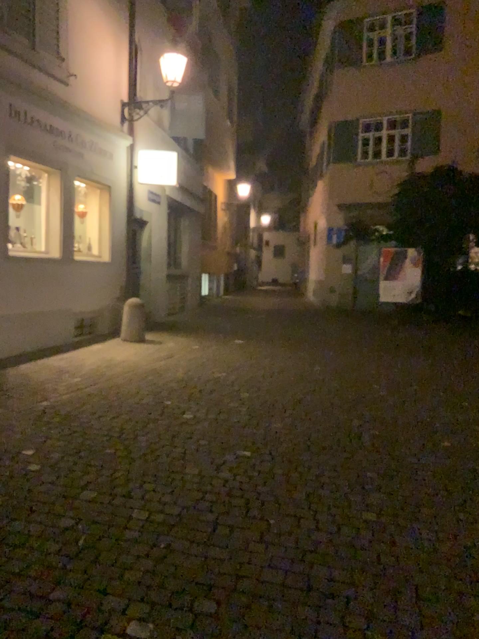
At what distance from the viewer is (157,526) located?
9.57ft

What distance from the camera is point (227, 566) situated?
8.55 ft

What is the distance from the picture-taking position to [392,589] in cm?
253

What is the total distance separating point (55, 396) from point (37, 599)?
9.26 feet

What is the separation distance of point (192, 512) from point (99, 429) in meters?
1.45

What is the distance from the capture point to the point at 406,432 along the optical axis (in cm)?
482

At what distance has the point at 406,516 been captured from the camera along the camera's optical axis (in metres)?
3.23

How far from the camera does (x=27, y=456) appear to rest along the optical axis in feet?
12.0

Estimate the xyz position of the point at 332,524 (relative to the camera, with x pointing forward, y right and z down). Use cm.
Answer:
(308, 54, 122)

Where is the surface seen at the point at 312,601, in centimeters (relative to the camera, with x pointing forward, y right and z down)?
(240, 33, 129)

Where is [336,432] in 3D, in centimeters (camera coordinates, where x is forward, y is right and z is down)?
(467, 86, 104)

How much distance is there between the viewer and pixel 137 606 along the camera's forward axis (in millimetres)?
2289

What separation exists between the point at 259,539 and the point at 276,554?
156 mm

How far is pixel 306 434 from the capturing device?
4.54m

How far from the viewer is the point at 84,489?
3.28 meters
